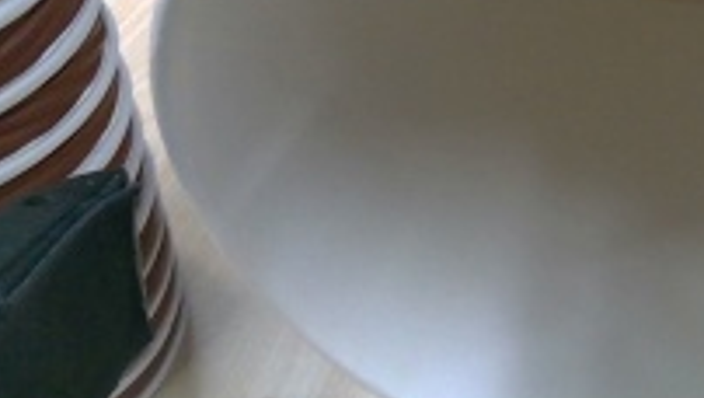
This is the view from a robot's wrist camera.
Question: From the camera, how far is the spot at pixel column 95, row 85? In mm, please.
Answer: around 159 mm

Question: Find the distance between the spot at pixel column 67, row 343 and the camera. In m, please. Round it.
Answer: around 0.08 m

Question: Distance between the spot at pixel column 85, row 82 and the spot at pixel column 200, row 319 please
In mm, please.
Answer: around 104 mm

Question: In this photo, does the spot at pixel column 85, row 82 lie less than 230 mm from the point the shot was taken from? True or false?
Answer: true

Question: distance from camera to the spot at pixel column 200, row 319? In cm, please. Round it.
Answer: around 24 cm

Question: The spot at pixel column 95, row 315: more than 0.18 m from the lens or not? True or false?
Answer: false

